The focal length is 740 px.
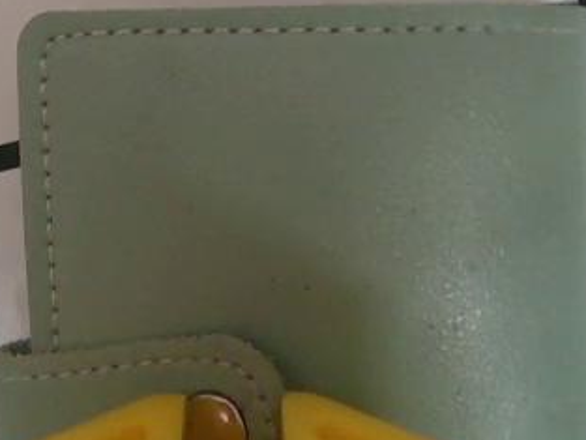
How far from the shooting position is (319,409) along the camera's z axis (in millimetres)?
88

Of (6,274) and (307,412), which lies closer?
(307,412)

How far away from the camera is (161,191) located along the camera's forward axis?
0.095 metres

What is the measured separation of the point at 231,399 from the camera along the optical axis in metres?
0.094

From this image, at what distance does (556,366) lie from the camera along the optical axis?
103 millimetres

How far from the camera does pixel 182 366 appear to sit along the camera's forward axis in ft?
0.313

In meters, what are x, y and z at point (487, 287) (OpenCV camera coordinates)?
(0.025, 0.009, 0.100)

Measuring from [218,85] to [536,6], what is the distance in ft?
0.148

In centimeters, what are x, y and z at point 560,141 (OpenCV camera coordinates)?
(3.5, -1.1, 10.2)

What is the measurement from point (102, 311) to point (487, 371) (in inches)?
2.00

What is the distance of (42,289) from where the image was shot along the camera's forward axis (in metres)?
0.097

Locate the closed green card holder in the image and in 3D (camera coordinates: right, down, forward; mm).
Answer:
(321, 193), at (3, -3, 97)

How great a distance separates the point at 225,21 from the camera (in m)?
0.095

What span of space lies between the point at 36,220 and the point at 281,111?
0.116ft

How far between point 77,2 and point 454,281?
2.57 inches

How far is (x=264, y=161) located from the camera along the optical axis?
9.6cm
